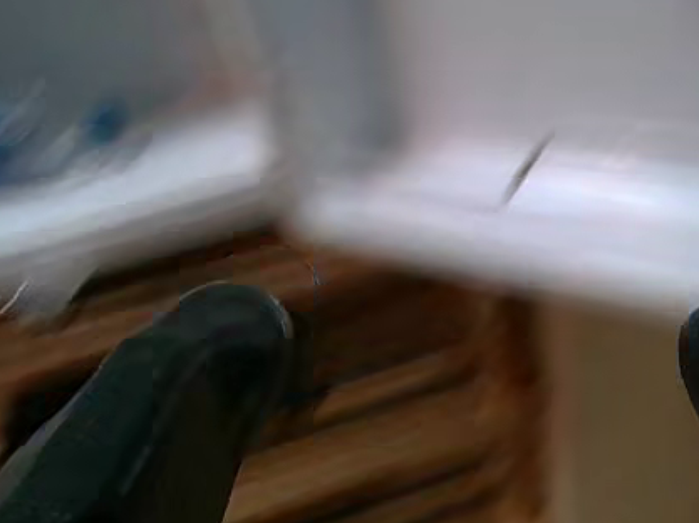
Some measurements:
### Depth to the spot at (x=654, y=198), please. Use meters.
0.223

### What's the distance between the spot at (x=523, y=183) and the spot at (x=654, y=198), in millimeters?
47

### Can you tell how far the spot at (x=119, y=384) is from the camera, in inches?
2.8

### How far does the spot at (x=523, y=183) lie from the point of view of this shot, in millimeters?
249

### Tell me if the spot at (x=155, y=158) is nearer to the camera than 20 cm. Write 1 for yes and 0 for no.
0

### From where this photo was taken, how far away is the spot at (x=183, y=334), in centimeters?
7.9

